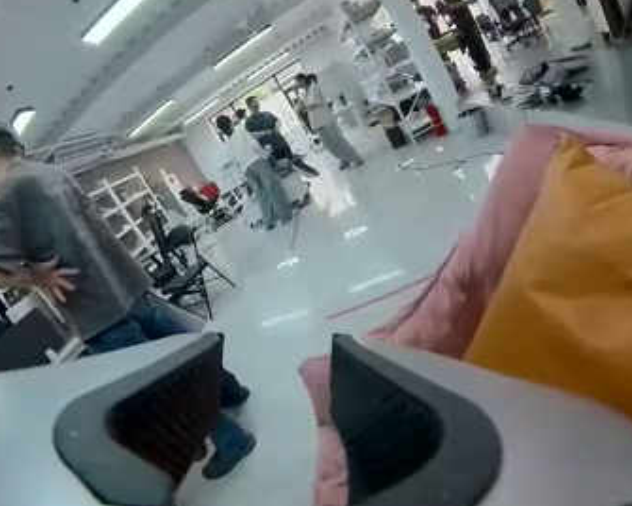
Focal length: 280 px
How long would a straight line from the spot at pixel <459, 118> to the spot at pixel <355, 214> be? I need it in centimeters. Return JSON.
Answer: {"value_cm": 153.8}
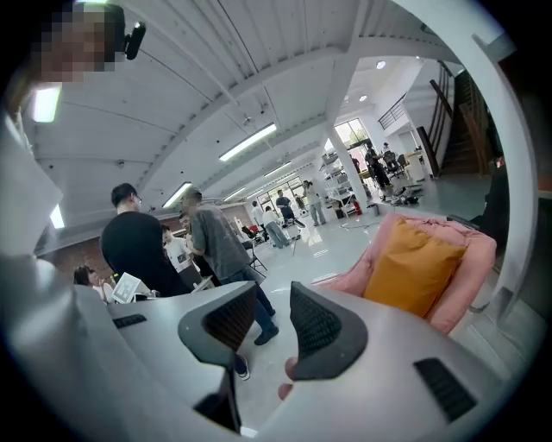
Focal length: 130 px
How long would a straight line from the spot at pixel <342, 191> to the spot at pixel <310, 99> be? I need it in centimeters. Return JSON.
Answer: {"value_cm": 280.1}
